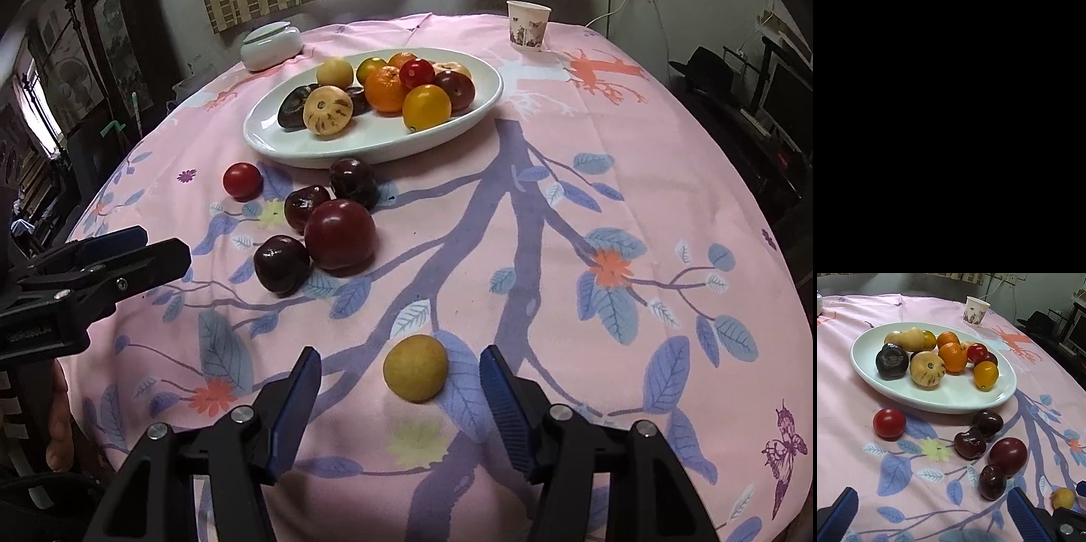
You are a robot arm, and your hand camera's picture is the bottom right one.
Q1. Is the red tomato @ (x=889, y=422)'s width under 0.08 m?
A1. Yes.

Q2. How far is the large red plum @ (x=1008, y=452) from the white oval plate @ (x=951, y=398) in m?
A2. 0.109

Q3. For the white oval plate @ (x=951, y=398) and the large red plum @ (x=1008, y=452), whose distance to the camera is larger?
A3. white oval plate

